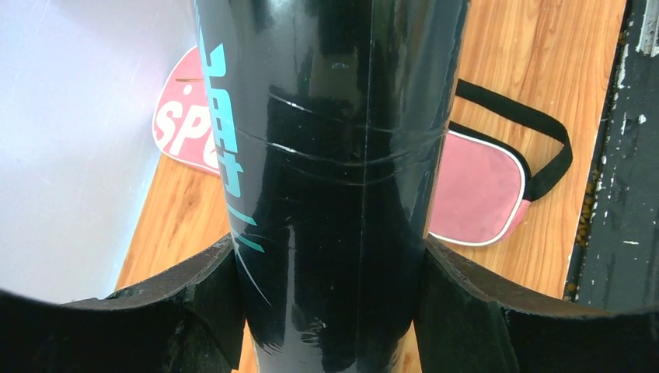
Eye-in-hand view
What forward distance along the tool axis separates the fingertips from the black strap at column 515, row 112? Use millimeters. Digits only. 187
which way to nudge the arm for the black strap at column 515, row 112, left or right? right
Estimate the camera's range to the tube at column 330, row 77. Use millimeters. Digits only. 71
